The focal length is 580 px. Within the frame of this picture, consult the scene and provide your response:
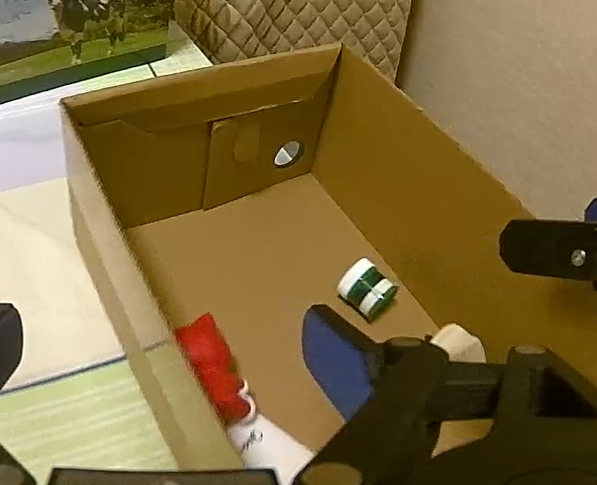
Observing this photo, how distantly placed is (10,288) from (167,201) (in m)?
0.13

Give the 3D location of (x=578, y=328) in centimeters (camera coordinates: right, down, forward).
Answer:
(16.4, 5.2, 30.4)

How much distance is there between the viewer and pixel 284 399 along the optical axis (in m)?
0.36

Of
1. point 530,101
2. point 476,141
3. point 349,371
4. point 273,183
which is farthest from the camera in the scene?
point 476,141

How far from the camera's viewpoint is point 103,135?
336 millimetres

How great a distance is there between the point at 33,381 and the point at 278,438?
0.504 ft

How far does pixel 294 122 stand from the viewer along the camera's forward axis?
43.3cm

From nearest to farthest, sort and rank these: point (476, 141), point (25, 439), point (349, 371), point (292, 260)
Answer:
point (349, 371), point (25, 439), point (292, 260), point (476, 141)

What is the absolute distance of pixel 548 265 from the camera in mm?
181

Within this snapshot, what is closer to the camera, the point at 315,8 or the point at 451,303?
the point at 451,303

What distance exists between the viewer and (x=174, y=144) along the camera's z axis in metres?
0.38

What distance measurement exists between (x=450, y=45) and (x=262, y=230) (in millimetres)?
610

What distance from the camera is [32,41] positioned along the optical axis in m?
0.45

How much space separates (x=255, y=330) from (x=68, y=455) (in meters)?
0.15

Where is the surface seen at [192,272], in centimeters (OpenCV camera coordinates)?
(-7.4, 2.1, 40.2)

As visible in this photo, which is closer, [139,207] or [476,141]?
[139,207]

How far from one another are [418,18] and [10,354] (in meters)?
0.93

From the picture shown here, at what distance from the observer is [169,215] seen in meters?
0.43

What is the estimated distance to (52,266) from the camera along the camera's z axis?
0.38 meters

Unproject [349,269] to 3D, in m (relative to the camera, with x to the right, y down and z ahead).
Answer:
(0.039, 0.021, 0.437)

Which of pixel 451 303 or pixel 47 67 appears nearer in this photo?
pixel 451 303

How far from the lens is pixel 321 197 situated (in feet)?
1.57

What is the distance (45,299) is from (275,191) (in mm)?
205
